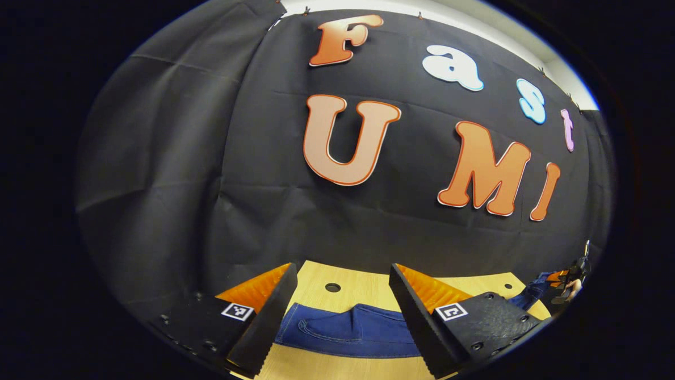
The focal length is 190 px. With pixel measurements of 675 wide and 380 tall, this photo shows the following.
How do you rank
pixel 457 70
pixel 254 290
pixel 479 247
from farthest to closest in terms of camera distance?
1. pixel 479 247
2. pixel 457 70
3. pixel 254 290

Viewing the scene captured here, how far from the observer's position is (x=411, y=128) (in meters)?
0.19

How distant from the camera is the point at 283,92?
222mm

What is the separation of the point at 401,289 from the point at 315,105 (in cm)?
25.4

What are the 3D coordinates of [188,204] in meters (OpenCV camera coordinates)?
(-0.200, 0.023, 0.182)

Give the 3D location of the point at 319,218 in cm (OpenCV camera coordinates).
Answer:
(-2.6, 4.6, 25.7)

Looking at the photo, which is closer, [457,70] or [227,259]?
[457,70]

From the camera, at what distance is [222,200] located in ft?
0.76

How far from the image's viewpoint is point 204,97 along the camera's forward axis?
15.8 cm

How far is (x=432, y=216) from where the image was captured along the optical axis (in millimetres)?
213

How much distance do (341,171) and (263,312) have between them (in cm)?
19.0

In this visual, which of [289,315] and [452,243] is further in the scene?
[452,243]

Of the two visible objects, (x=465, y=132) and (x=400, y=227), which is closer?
(x=465, y=132)

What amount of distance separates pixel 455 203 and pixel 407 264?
0.13 meters

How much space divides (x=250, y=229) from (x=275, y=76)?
0.871 ft

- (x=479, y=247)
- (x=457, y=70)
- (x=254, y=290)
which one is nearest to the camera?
(x=254, y=290)

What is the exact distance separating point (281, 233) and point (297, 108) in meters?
0.21

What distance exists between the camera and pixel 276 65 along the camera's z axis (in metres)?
0.20

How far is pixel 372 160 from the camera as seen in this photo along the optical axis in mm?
203

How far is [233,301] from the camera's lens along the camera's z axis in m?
0.07

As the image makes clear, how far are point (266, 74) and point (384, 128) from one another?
0.20 metres

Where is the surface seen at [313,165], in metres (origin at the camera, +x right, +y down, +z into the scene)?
(-0.033, -0.037, 0.242)

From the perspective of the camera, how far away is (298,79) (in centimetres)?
22.2
